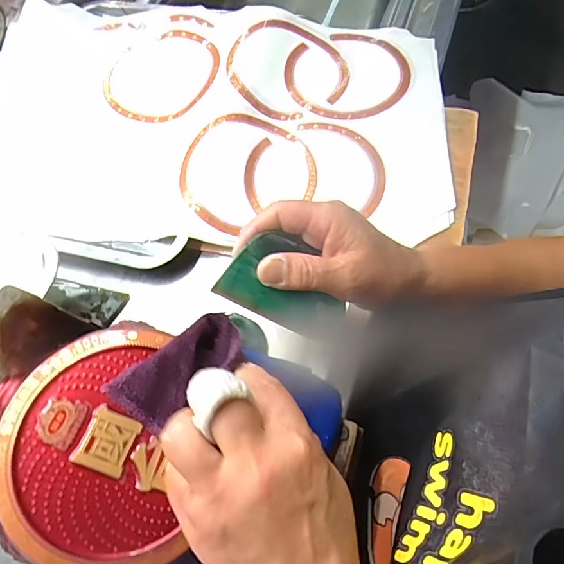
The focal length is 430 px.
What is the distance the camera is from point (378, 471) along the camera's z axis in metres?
0.346

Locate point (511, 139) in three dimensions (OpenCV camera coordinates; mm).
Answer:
(499, -310, 928)

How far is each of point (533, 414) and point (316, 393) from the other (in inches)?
5.60

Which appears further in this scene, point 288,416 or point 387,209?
point 387,209

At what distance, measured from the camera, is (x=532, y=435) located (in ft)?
0.699

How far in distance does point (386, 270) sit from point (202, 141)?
26.8 centimetres

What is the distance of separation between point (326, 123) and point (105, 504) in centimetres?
39.9

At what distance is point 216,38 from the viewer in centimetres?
51.4

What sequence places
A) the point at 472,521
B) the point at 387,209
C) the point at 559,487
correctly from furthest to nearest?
the point at 387,209
the point at 472,521
the point at 559,487

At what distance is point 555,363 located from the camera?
0.725 ft

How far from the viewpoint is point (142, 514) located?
0.229m

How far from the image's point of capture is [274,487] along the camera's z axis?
0.634ft

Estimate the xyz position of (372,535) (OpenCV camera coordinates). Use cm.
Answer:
(7.3, 20.4, 34.2)

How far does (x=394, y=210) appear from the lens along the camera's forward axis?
24.18 inches

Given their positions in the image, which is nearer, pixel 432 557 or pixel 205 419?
pixel 205 419

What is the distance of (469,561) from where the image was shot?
0.649ft

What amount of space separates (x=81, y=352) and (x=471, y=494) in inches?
9.06

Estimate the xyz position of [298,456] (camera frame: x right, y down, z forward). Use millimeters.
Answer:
(8, 83, 202)

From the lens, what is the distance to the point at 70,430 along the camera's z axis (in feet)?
0.760

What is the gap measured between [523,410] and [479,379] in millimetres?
36

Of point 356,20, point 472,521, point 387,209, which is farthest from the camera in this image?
point 356,20

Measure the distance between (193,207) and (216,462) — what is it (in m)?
0.265
